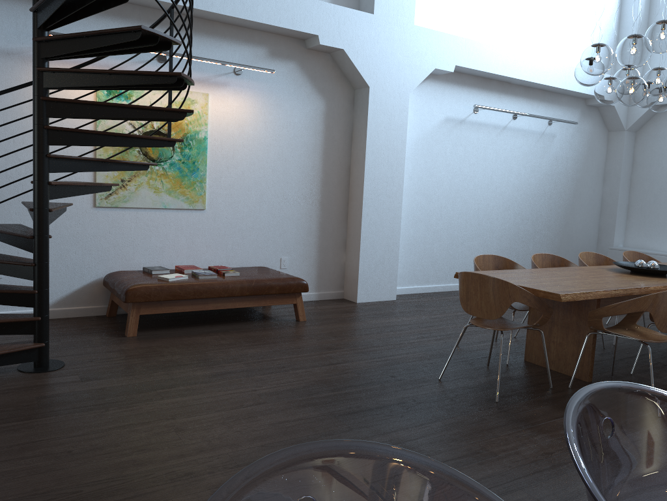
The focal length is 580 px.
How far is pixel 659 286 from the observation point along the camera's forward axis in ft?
14.5

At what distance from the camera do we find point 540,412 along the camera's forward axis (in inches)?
146

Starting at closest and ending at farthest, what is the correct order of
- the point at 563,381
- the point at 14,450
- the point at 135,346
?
1. the point at 14,450
2. the point at 563,381
3. the point at 135,346

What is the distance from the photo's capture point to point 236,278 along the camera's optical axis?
5526mm

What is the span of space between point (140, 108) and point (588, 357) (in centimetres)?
375

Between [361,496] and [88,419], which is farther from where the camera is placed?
[88,419]

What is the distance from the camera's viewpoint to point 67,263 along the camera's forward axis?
5.46 m

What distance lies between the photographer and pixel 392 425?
3.38m

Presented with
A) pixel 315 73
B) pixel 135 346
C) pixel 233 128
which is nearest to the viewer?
pixel 135 346

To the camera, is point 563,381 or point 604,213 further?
point 604,213

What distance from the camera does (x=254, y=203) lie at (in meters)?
6.41

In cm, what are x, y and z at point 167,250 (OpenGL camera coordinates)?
(-171, 0, -595)

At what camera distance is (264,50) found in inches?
246

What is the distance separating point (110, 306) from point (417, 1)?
5166 mm

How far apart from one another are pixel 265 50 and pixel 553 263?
148 inches

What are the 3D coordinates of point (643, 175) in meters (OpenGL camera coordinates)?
(5.12, 1.23, -9.56)

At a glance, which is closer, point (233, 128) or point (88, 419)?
point (88, 419)

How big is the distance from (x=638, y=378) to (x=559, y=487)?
2.23m

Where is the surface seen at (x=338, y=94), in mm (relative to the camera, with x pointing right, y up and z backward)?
(58, 1835, -6823)

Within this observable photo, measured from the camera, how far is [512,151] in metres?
8.54

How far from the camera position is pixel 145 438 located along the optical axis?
3043mm

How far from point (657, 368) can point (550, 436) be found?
209cm

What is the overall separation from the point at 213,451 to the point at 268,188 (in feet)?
12.9
